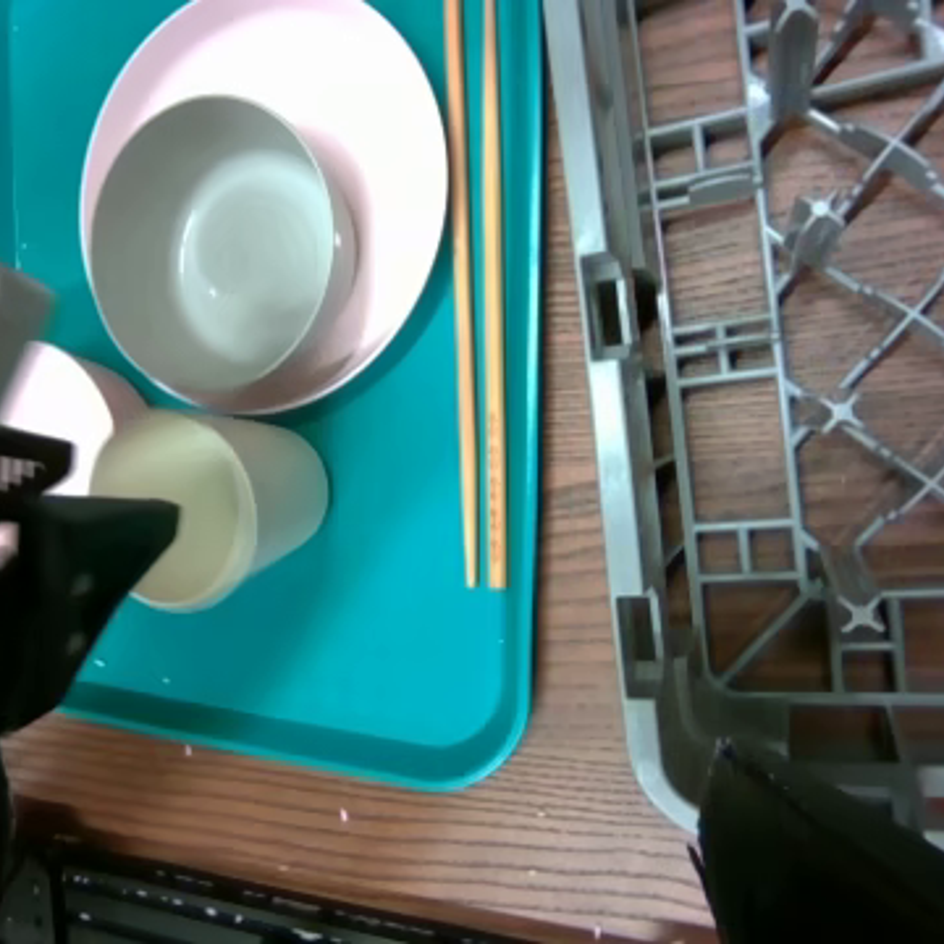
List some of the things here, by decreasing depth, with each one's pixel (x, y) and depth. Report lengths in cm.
- gray bowl: [221, 247], 39.1 cm
- pink plate: [350, 85], 35.3 cm
- wooden chopstick: [494, 318], 34.2 cm

